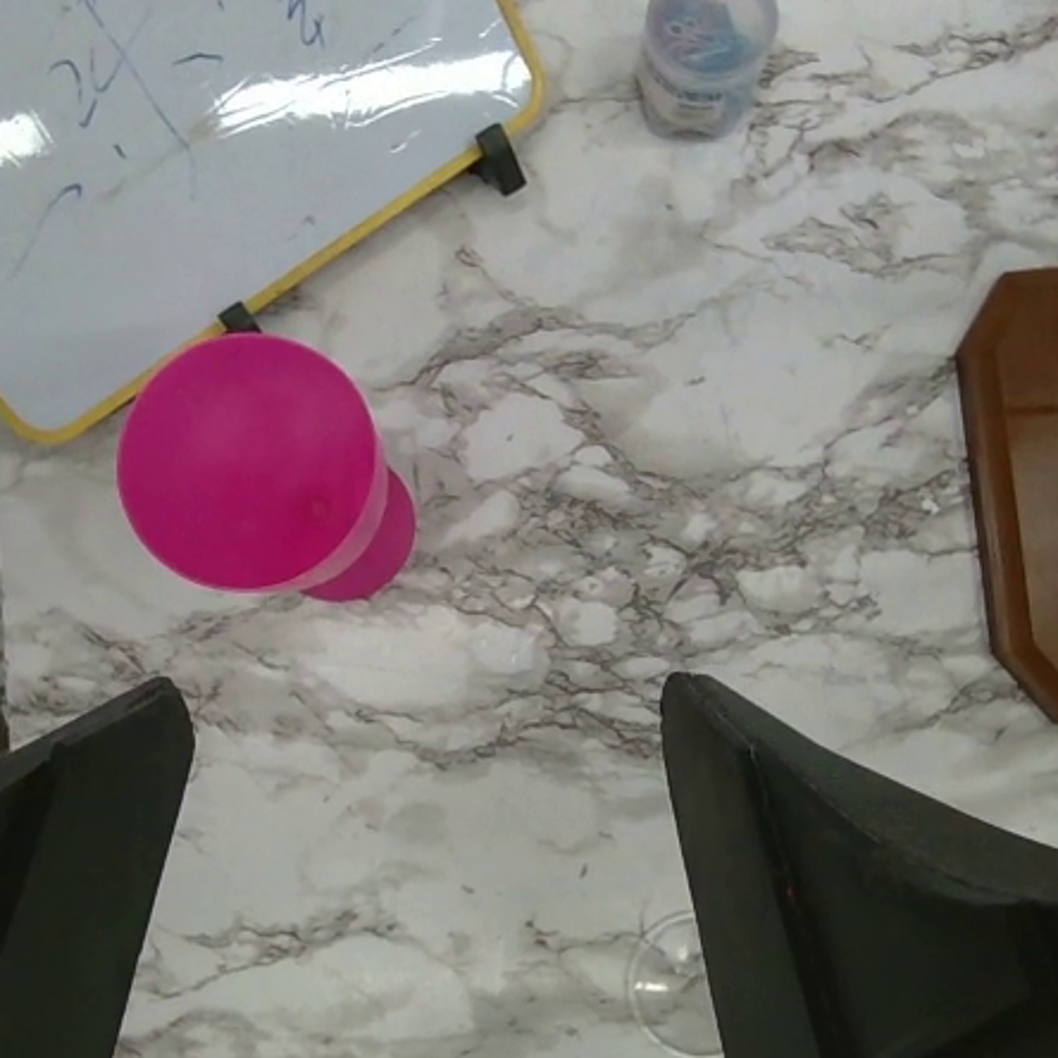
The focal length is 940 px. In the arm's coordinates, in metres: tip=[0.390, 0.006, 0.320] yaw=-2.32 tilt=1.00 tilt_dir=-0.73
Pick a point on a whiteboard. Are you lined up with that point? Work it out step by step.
Whiteboard: pixel (70, 175)
Spot straight below the gripper: (470, 695)
Gap right in the picture: about -0.168 m
Gap up in the picture: about 0.223 m
Picture right, in the arm's axes = (cos(yaw), sin(yaw)) = (cos(-2.32), sin(-2.32)) = (-0.681, -0.732)
Picture up, in the arm's axes = (-sin(yaw), cos(yaw)) = (0.732, -0.681)
Move = gap right * picture right + gap up * picture up = -0.168 * (-0.681, -0.732) + 0.223 * (0.732, -0.681) = (0.278, -0.029) m
New position = tip + move = (0.390, 0.006) + (0.278, -0.029) = (0.668, -0.023) m
Length of the move = sqrt(0.278^2 + (-0.029)^2) = 0.280 m
Lined up (within 0.02 m)? 0.280 >= 0.02, so no
